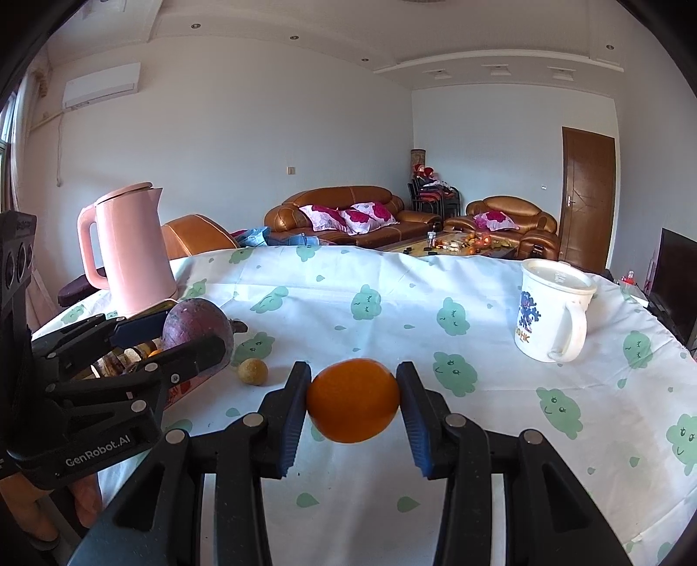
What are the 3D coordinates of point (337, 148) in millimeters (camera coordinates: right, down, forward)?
(-187, -1976, 3086)

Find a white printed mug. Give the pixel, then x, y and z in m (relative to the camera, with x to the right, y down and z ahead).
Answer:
(551,318), at (0.206, 0.019, 0.219)

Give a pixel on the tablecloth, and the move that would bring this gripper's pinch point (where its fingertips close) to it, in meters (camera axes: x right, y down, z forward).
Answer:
(392,305), offset (0.056, -0.029, 0.244)

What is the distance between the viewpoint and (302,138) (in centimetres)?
270.6

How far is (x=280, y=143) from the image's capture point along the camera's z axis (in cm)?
254.1

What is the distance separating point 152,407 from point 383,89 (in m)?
4.704

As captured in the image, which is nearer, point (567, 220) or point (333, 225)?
point (333, 225)

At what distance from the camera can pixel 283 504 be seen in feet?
0.425

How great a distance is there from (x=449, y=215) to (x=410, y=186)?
80.1 cm

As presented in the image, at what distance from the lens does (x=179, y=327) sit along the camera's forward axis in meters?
0.132

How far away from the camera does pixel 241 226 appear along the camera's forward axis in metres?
2.527

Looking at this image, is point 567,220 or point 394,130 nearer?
point 567,220

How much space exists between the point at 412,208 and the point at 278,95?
2.708 meters

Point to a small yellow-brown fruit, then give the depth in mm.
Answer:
(253,371), 232 mm

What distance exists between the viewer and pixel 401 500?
0.132m

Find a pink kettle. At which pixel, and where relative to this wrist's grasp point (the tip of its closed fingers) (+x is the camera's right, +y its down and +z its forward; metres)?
(131, 248), offset (-0.367, -0.121, 0.197)

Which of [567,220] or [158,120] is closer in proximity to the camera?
[158,120]

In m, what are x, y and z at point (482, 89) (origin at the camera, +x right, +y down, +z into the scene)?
(2.077, -3.358, 2.885)

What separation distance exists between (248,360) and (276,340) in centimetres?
7.0

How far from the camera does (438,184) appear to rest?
3.649 m

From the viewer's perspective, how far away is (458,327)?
323 millimetres
